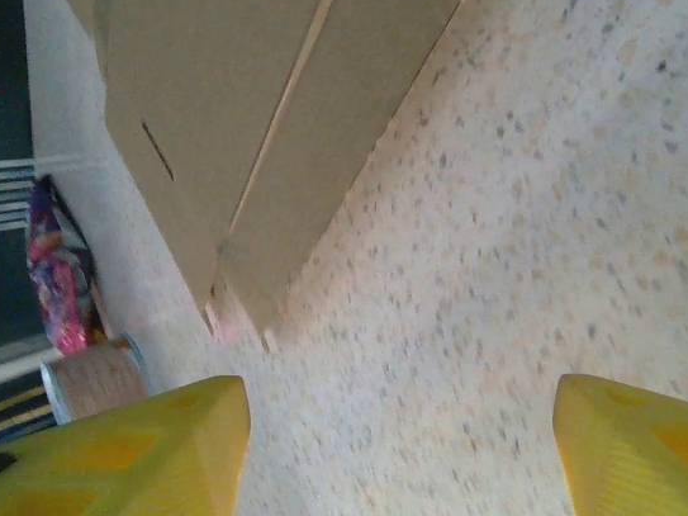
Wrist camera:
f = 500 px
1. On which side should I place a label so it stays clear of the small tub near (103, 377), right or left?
Right.
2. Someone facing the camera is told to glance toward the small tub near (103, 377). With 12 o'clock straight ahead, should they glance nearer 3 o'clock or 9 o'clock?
3 o'clock.
